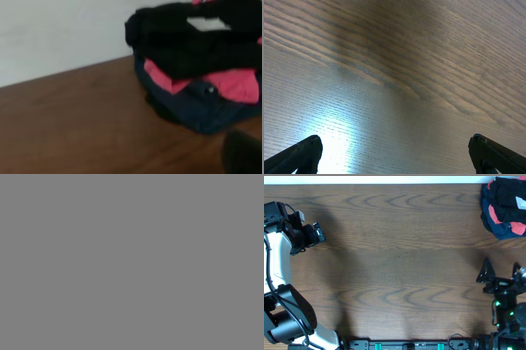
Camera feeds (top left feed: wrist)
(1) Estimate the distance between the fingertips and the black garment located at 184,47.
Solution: approx 31.4 cm
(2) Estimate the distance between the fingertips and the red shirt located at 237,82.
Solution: approx 33.2 cm
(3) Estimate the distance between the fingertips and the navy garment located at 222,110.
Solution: approx 33.3 cm
